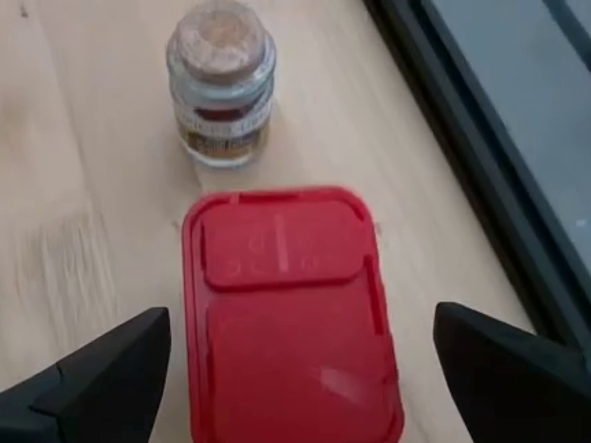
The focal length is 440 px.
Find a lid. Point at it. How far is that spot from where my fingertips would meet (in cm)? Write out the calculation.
Where the fingertips would meet: at (298, 324), depth ~ 10.9 cm
Lid: at (298, 410), depth ~ 9.6 cm
Ahead = object depth - fingertip depth = 9.6 - 10.9 = -1.3 cm
Right of the fingertips ~ -0.1 cm
Down from the fingertips ~ 1.6 cm
Straight-line distance = sqrt(ahead**2 + right**2 + down**2) = sqrt((-1.3)**2 + (-0.1)**2 + 1.6**2) = 2.1 cm
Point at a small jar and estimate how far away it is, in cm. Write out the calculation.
Pixel: (221, 45)
Edges: (170, 83), (273, 83)
Apparent span = 273 - 170 = 103 px
True span ~ 3.7 cm
Distance from the camera = focal length * true span / apparent span = 440 * 3.7 / 103 = 15.8 cm
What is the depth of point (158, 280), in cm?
18.4
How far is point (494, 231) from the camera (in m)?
0.19
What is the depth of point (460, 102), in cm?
19.7
